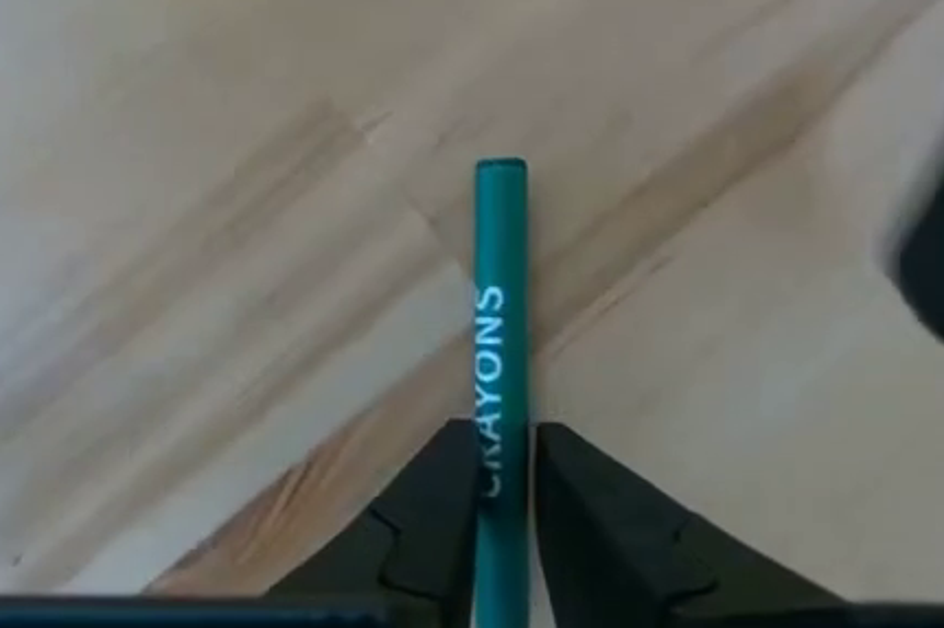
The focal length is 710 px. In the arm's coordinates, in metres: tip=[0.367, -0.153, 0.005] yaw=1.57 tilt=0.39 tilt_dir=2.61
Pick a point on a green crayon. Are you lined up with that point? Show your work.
Green crayon: at (498, 331)
Going straight down, the gripper lands at: (511, 457)
Error right in the image ≈ -0.004 m
Error up in the image ≈ 0.020 m
Image right, in the arm's axes = (cos(yaw), sin(yaw)) = (cos(1.57), sin(1.57)) = (0.001, 1.000)
Image up, in the arm's axes = (-sin(yaw), cos(yaw)) = (-1.000, 0.001)
Move = error right × image right + error up × image up = -0.004 × (0.001, 1.000) + 0.020 × (-1.000, 0.001) = (-0.020, -0.004) m
New position = tip + move = (0.367, -0.153) + (-0.020, -0.004) = (0.347, -0.157) m
Distance to move = √((-0.020)² + (-0.004)²) = 0.02040 m
Lined up (within 0.02 m)? 0.02040 ≥ 0.02, so no
